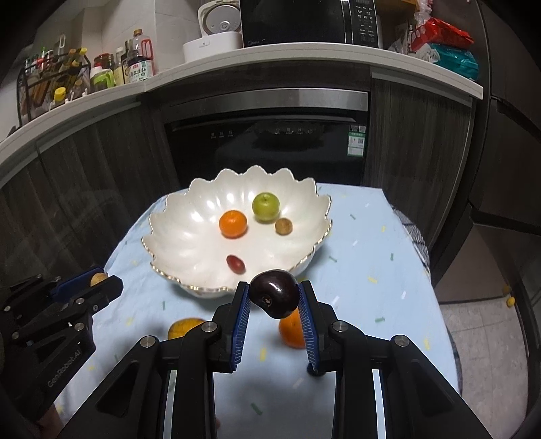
**Question:** To move the white bowl located at x=186, y=244 away from the middle of the image, do I slide it right or left?
**Answer:** left

**Question:** Someone directly behind the camera, looking where it looks, wants to face the white bowl located at x=186, y=244. Should they turn right or left?
**Answer:** left

